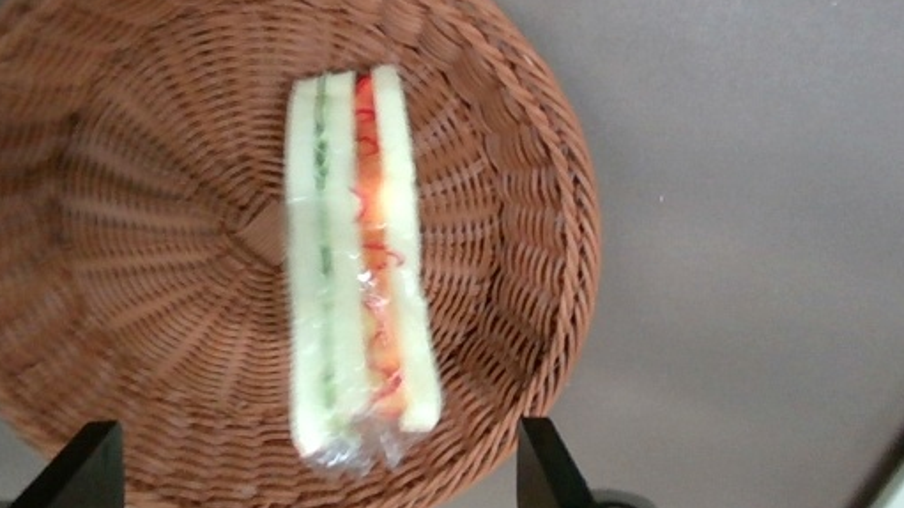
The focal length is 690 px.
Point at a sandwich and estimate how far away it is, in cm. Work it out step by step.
Location: (354, 271)
Edges: (285, 271), (420, 267)
Size in the image = sqrt((420 - 285)**2 + (271 - 267)**2) = 135 px
Real size ~ 5.2 cm
Distance = focal length * real size / size in the image = 690 * 5.2 / 135 = 26.6 cm
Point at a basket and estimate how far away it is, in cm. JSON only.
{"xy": [41, 184], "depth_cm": 32.1}
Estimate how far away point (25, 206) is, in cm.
31.8
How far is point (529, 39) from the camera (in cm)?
32.3
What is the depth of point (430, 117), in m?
0.317
